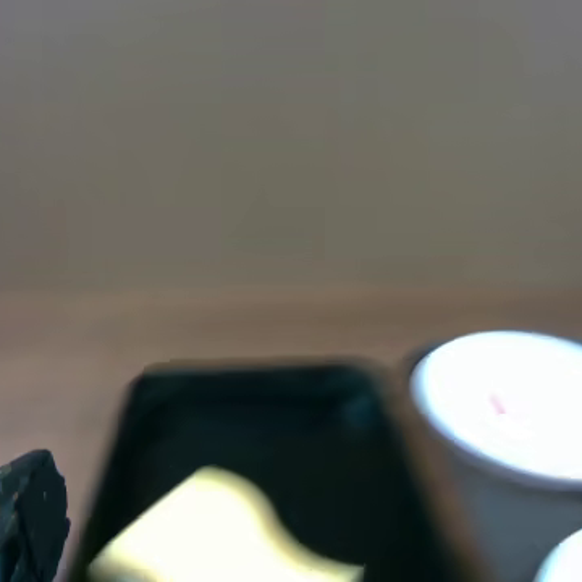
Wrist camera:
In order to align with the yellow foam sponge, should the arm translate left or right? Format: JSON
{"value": "left"}

